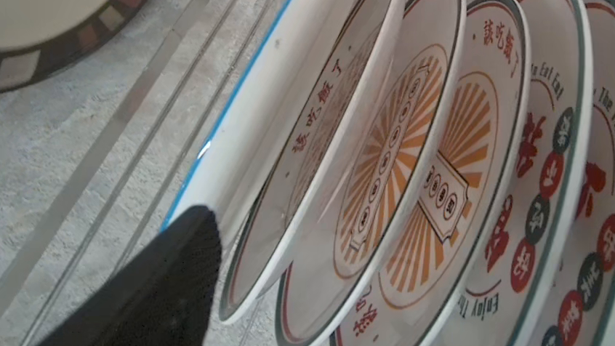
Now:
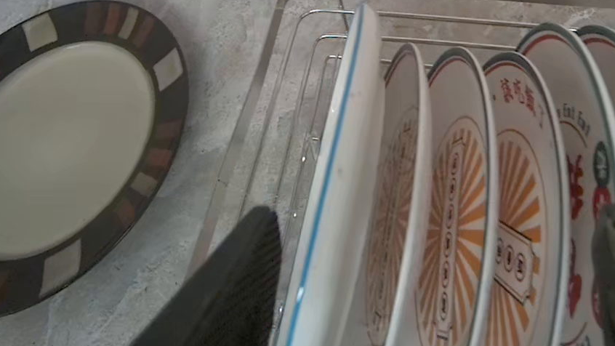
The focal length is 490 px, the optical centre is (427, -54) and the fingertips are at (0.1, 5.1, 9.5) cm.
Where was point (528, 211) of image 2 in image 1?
[474, 156]
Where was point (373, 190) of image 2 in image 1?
[314, 81]
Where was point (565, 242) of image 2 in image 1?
[500, 195]
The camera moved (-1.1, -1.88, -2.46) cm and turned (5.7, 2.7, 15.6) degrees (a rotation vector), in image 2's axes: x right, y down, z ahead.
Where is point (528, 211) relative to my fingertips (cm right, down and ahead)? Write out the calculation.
Same point in image 1: (474, 156)
Lens distortion: small, but non-square pixels can throw off triangulation
Estimated depth ≈ 19.0 cm
Right of the camera ≈ 4.0 cm
Down from the camera ≈ 9.6 cm
From the fingertips = (right, down, depth) − fingertips = (4.0, 9.6, 19.0) − (0.1, 5.1, 9.5) = (3.9, 4.5, 9.5) cm
Would the fingertips close on that exact spot? no
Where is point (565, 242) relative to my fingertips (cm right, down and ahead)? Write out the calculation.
Same point in image 1: (500, 195)
Lens distortion: small, but non-square pixels can throw off triangulation
Estimated depth ≈ 17.3 cm
Right of the camera ≈ 4.9 cm
Down from the camera ≈ 9.7 cm
From the fingertips = (right, down, depth) − fingertips = (4.9, 9.7, 17.3) − (0.1, 5.1, 9.5) = (4.8, 4.6, 7.8) cm
Would the fingertips close on that exact spot? no
